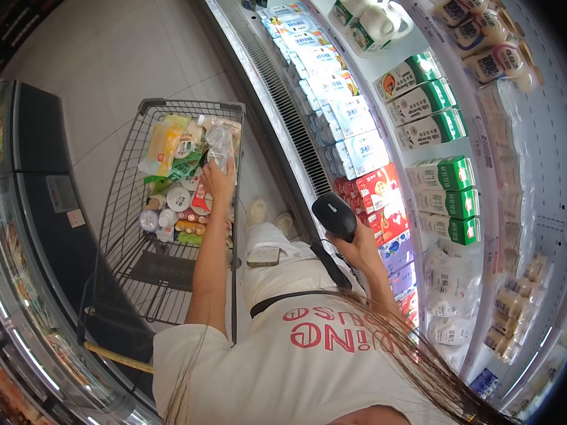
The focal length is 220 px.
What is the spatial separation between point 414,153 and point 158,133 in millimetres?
857

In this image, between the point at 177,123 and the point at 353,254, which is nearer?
the point at 353,254

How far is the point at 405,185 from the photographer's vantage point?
0.620 metres

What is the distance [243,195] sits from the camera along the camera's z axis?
136.4 centimetres

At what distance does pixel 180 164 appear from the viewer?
669 mm

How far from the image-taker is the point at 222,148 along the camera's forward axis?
641mm

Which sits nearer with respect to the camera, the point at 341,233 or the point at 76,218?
the point at 341,233

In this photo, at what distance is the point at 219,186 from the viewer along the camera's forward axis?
520mm

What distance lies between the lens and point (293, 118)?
879 millimetres

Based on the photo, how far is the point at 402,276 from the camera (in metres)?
0.766

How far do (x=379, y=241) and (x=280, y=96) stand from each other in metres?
0.706

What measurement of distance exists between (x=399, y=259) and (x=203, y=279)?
71.3 centimetres

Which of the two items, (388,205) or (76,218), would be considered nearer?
(388,205)

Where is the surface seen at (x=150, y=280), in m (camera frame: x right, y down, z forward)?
(-0.447, 0.232, 0.615)

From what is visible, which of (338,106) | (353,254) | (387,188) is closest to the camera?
(353,254)

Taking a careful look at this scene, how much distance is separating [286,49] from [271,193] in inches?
33.75

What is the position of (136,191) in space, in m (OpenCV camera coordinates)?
(-0.548, -0.081, 0.677)

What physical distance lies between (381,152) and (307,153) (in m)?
0.346

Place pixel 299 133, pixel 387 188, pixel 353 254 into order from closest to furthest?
pixel 353 254
pixel 387 188
pixel 299 133

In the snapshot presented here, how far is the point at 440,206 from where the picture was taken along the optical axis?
51.0 cm

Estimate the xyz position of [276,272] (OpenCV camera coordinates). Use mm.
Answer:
(-14, 132, 470)

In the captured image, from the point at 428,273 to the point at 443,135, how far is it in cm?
47.3

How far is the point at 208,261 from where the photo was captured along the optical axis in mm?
412
